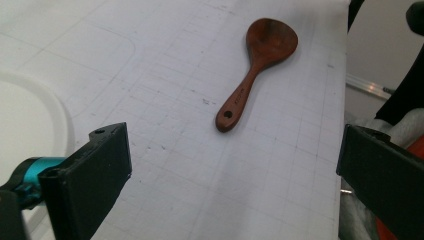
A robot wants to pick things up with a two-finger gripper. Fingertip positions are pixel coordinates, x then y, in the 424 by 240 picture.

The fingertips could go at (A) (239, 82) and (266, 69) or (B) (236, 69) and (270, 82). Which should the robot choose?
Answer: B

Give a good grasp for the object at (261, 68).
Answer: [[237, 46], [297, 61]]

